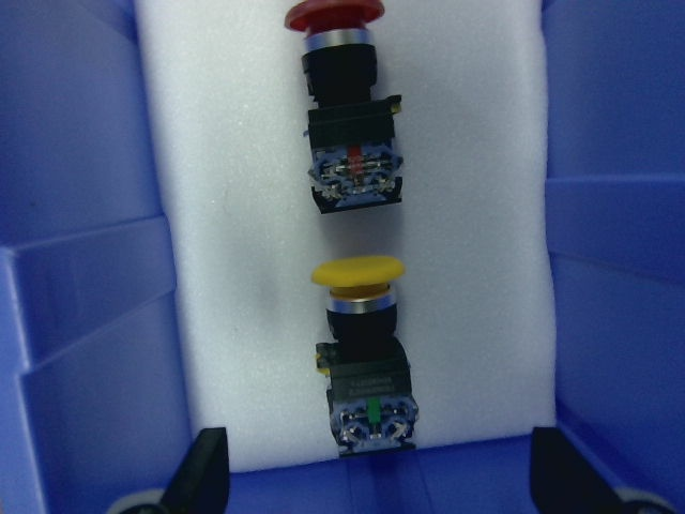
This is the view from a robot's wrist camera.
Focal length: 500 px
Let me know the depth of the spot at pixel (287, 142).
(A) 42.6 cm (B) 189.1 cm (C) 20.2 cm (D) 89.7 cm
(C) 20.2 cm
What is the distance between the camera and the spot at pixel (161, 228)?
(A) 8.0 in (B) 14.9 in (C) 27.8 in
(A) 8.0 in
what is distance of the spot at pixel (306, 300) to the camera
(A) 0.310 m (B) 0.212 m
(B) 0.212 m
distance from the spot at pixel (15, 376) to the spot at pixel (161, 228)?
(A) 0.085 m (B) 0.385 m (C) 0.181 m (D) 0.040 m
(A) 0.085 m
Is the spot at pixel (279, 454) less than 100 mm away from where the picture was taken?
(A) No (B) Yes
(A) No
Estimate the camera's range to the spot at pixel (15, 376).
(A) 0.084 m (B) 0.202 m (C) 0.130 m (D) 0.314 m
(C) 0.130 m
